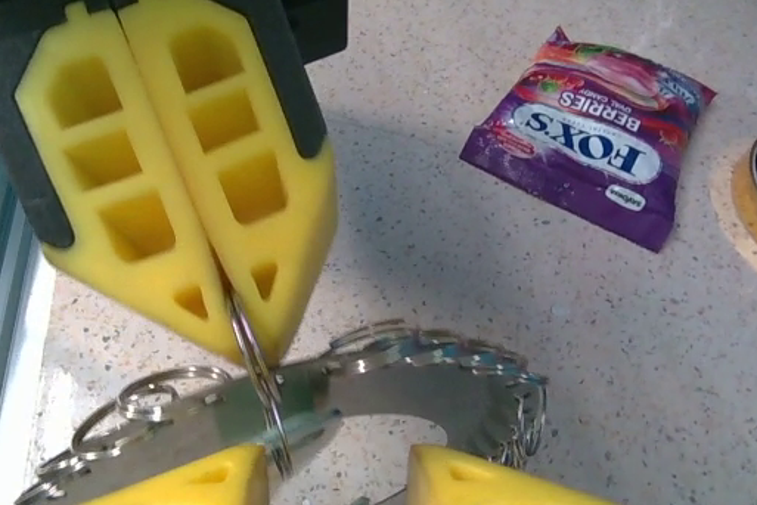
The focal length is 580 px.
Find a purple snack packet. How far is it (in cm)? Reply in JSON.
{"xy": [590, 129], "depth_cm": 37.5}
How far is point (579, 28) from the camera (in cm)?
48.8
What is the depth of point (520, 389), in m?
0.136
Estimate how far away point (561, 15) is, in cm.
49.7
